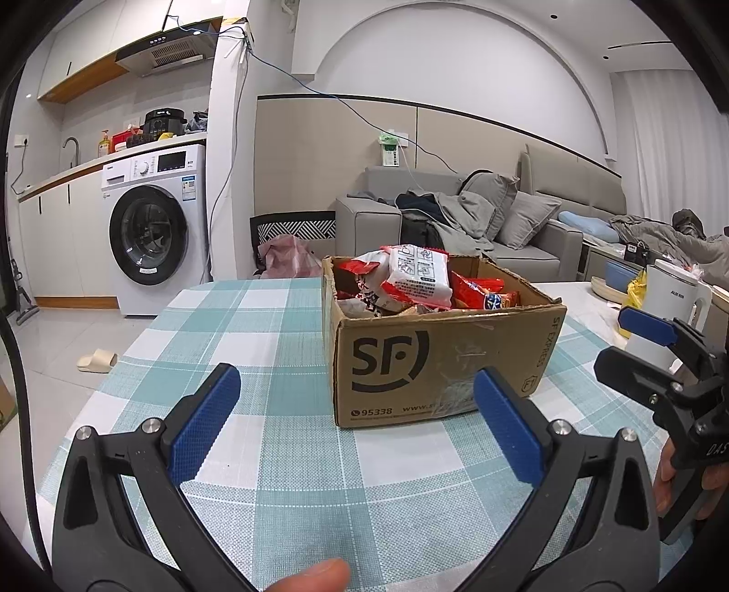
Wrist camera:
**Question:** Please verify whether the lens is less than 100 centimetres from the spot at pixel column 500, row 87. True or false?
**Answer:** false

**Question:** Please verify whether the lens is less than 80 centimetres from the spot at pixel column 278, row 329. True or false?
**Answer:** true

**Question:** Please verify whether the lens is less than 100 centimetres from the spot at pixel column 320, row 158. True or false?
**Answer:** false

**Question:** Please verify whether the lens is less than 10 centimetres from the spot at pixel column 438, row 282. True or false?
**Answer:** false

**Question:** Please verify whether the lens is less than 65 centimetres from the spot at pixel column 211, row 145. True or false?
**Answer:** false

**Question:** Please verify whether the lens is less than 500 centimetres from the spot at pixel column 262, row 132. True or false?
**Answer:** true

